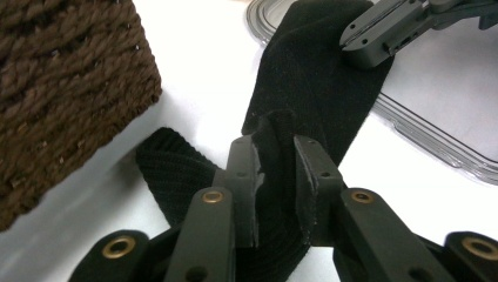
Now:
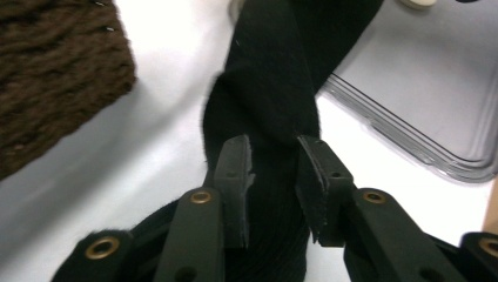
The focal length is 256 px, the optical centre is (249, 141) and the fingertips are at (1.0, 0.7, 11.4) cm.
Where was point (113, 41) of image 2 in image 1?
[140, 59]
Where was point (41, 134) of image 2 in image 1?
[79, 148]
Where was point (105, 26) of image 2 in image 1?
[133, 46]
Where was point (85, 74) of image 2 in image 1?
[116, 91]
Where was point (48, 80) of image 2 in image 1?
[85, 100]
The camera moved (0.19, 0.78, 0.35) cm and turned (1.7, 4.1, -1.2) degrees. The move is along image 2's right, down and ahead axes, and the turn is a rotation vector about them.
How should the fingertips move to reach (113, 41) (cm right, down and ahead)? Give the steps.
Match in image 1: (140, 59)
Lens distortion: small
Without the rotation = (140, 59) rotated by (-1.7, -4.1, 1.2) degrees = (121, 62)
Parallax in y = 62 − 41 = 21 px
Pixels from centre = 62 − 141 = -79 px
Depth = (focal length × move down − pixels from centre × move ahead) ÷ parallax = (256 × 0.78 − (-79) × 0.35) ÷ 21 = (199.68 − (-27.65)) ÷ 21 = 227.33 ÷ 21 = 10.8 cm
Right of the camera = (x − centre x) × depth ÷ focal length = (113 − 249) × 10.8 ÷ 256 = -5.7 cm
Down from the camera = (y − centre y) × depth ÷ focal length = (41 − 141) × 10.8 ÷ 256 = -4.2 cm
Offset = (right, down, depth) − fingertips = (-5.7, -4.2, 10.8) − (1.0, 0.7, 11.4) = (-6.7, -4.9, -0.6) cm
Between the fingers? no
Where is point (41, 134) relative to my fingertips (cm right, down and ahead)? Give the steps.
Match in image 1: (79, 148)
Lens distortion: small
Without the rotation = (79, 148) rotated by (-1.7, -4.1, 1.2) degrees = (51, 152)
Parallax in y = 152 − 134 = 18 px
Pixels from centre = 152 − 141 = 11 px
Depth = (focal length × move down − pixels from centre × move ahead) ÷ parallax = (256 × 0.78 − 11 × 0.35) ÷ 18 = (199.68 − 3.85) ÷ 18 = 195.83 ÷ 18 = 10.9 cm
Right of the camera = (x − centre x) × depth ÷ focal length = (41 − 249) × 10.9 ÷ 256 = -8.9 cm
Down from the camera = (y − centre y) × depth ÷ focal length = (134 − 141) × 10.9 ÷ 256 = -0.3 cm
Offset = (right, down, depth) − fingertips = (-8.9, -0.3, 10.9) − (1.0, 0.7, 11.4) = (-9.9, -1.0, -0.5) cm
Between the fingers? no
